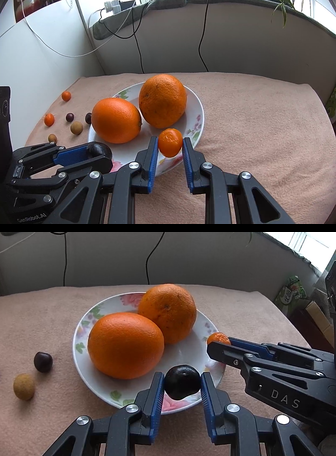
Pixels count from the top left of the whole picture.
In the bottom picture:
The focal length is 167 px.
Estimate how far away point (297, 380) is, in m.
0.084
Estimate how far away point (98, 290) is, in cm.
26.8
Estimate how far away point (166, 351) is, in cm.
20.7
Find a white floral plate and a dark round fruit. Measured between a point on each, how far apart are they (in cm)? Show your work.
White floral plate: pixel (86, 328), depth ≈ 17.0 cm
Dark round fruit: pixel (182, 382), depth ≈ 10.7 cm
Gap in the image plane ≈ 11.9 cm
Depth gap = 17.0 - 10.7 = 6.3 cm
Straight-line distance = sqrt(gap in the image plane^2 + depth gap^2) = sqrt(11.9^2 + 6.3^2) = 13.5 cm
